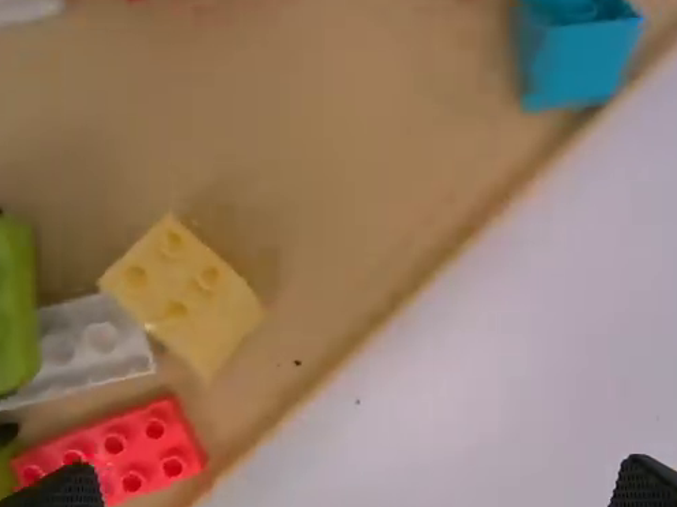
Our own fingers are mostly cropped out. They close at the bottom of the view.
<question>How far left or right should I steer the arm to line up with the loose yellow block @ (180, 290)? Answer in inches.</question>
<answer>2.3 inches to the left, more or less.</answer>
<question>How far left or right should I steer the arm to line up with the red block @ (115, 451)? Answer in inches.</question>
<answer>3.6 inches to the left, more or less.</answer>
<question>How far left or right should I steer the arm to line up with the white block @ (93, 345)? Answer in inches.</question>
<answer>3.8 inches to the left, more or less.</answer>
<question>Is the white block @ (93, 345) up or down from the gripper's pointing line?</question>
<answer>It's down in the gripper's frame.</answer>
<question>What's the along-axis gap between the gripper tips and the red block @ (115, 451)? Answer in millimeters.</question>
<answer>83 millimeters along the approach axis.</answer>
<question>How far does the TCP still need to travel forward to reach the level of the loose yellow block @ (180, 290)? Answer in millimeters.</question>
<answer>The loose yellow block @ (180, 290): 90 millimeters.</answer>
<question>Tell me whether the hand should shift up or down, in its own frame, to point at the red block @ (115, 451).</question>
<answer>Move the gripper down.</answer>
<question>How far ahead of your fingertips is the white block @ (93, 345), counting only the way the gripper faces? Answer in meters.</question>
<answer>Roughly 0.095 meters.</answer>
